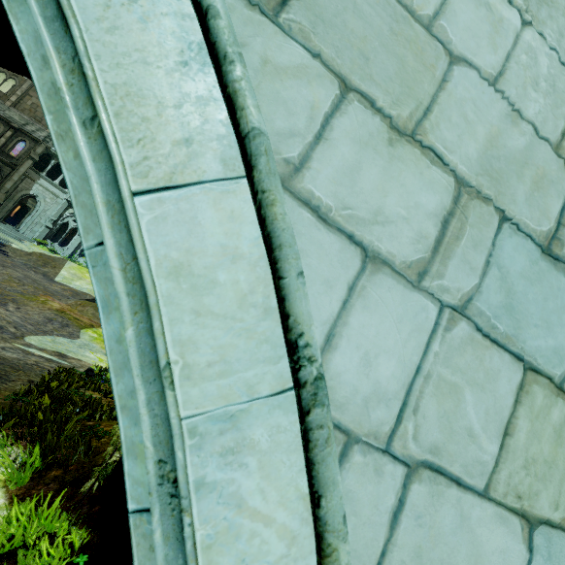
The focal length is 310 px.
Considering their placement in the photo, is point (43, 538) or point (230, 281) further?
point (43, 538)

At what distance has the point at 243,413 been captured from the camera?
763 mm

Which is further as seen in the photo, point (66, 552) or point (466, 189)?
point (66, 552)

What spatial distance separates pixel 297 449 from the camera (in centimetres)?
80

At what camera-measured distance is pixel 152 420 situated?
77 cm

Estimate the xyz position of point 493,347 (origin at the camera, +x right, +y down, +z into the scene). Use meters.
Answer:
(0.71, 0.22, 1.05)

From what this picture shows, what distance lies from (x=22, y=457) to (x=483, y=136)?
5.65 m

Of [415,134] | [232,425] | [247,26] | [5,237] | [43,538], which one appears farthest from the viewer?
[5,237]

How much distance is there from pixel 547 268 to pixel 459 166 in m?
0.52

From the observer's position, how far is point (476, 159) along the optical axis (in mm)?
1091

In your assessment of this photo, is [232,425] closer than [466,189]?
Yes

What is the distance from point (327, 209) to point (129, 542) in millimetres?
3349

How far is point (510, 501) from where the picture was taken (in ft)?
3.35

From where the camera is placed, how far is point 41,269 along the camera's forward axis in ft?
81.2

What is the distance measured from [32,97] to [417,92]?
44.2 metres

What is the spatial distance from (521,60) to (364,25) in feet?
2.37

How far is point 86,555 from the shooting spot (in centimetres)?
338

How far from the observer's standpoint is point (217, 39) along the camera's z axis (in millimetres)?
755

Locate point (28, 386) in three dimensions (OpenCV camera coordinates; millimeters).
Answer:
(-5543, 2265, 6892)

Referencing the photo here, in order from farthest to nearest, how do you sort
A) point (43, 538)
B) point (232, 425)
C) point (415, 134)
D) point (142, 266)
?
point (43, 538), point (415, 134), point (232, 425), point (142, 266)

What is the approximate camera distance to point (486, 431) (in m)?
1.01

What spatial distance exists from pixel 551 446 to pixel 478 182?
0.96 metres

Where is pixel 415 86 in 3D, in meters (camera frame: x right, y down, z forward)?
(0.45, -0.66, 1.03)
